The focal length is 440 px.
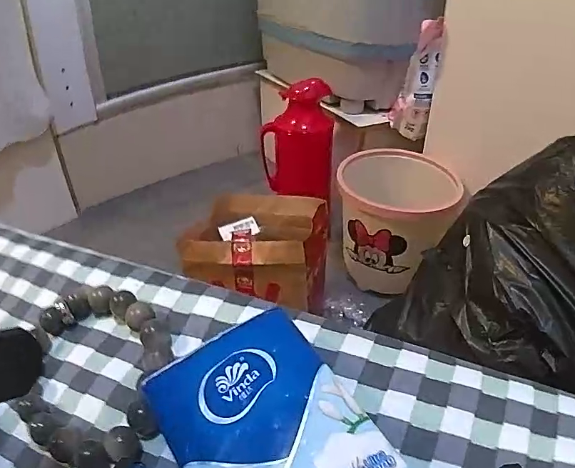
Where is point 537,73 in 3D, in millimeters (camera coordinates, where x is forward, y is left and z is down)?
(581, -373, -273)

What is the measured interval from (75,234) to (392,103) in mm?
865

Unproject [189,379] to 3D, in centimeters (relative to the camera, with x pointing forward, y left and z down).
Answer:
(12.3, 2.9, 4.2)

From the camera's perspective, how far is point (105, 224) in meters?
1.14

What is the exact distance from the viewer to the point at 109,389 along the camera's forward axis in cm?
14.5

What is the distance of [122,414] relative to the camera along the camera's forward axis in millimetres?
136

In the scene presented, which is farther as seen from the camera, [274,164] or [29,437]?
[274,164]

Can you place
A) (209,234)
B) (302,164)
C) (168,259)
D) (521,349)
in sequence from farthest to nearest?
(168,259)
(302,164)
(209,234)
(521,349)

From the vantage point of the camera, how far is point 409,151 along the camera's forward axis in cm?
88.4

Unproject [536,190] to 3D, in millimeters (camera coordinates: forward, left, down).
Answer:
(526, -328, -75)

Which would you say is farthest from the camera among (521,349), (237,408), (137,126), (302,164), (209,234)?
(137,126)

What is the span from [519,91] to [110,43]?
3.085ft

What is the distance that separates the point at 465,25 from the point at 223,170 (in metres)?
0.82

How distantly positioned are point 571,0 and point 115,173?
1150 mm

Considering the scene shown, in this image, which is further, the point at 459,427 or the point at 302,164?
the point at 302,164

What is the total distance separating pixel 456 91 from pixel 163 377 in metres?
0.78

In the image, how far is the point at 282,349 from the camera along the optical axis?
127 millimetres

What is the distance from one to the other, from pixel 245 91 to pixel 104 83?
0.41 metres

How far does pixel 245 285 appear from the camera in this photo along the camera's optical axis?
2.139ft

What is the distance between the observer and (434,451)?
0.12 metres

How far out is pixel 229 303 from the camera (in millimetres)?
172

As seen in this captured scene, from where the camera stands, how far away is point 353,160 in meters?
0.86

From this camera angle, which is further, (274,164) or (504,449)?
(274,164)
